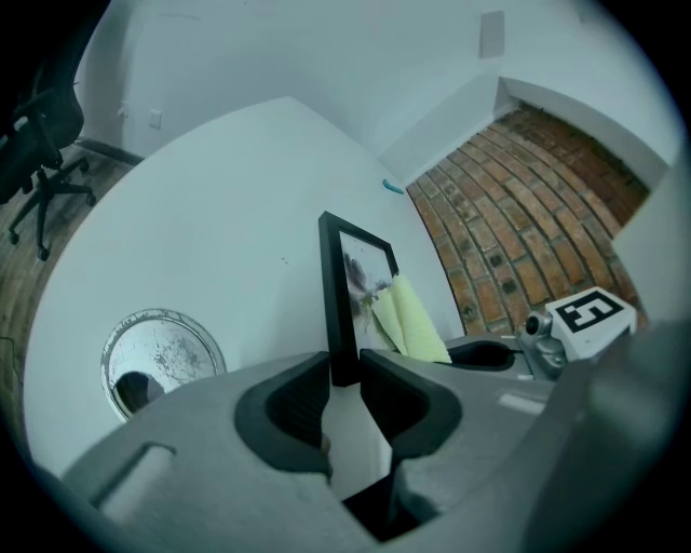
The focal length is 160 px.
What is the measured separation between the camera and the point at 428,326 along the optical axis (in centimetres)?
13.0

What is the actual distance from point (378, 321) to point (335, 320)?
1.91 inches

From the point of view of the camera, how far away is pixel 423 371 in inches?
2.87

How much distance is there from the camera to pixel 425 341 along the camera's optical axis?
12.6 cm

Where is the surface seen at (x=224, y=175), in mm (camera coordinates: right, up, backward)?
(-102, 82, -106)

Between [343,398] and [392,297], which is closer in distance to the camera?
[343,398]

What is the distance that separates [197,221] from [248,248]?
0.130 feet

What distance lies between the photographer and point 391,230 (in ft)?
0.937

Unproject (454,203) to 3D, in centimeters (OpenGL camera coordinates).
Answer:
(37.9, 24.3, -48.2)

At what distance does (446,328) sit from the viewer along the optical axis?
27.7 centimetres

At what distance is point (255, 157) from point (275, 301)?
0.513 feet

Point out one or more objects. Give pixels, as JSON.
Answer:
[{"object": "round shiny disc", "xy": [162, 363]}]

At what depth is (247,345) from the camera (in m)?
0.076

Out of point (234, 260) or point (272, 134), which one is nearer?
point (234, 260)

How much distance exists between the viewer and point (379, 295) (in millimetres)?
154

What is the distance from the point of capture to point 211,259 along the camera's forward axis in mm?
80

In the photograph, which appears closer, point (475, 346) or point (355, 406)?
point (355, 406)

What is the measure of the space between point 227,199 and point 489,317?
52.5cm
